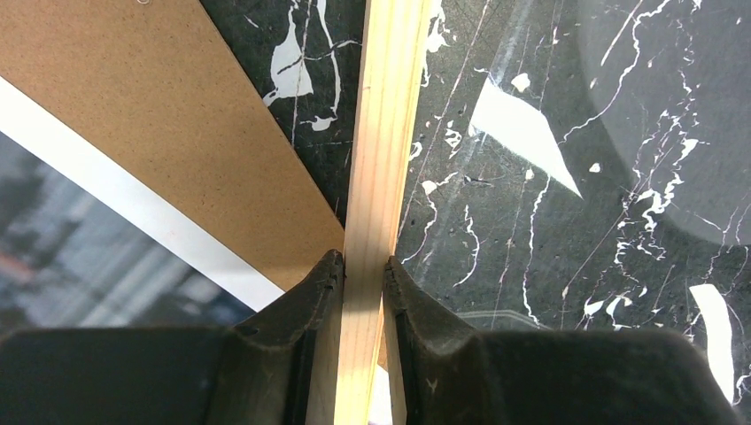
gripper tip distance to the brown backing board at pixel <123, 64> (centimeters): 10.4
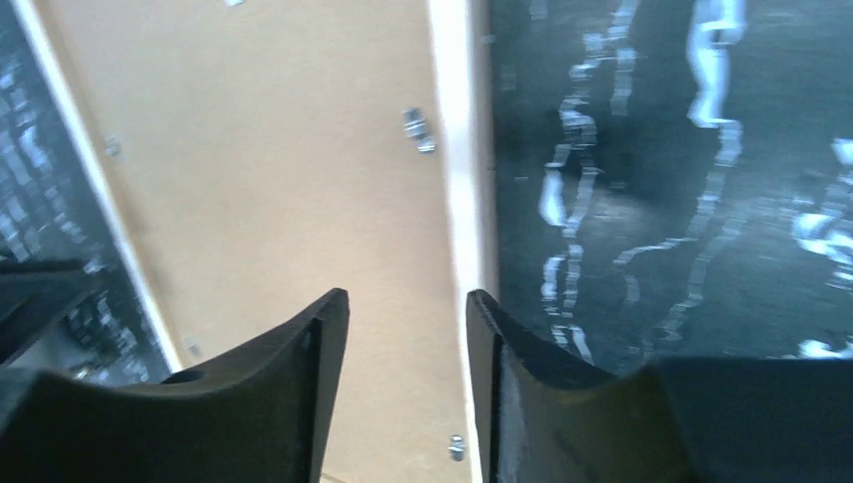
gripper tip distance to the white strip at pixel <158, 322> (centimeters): 39.2
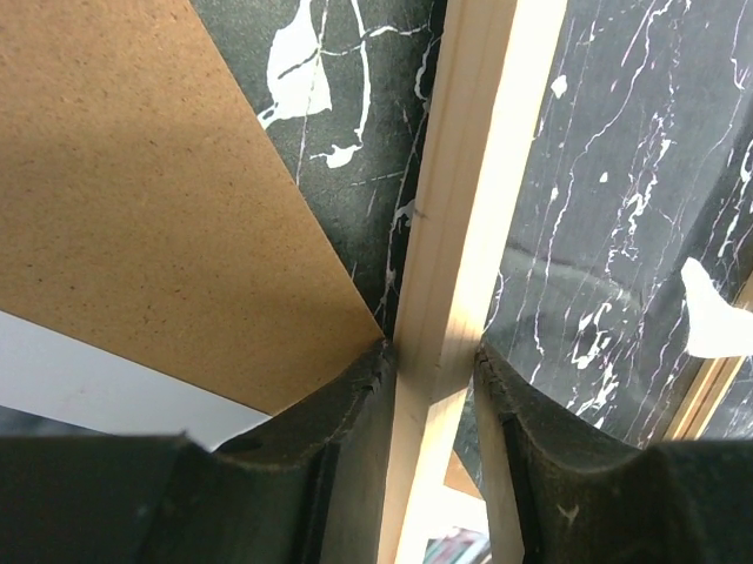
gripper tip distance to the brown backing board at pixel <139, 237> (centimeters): 8.2
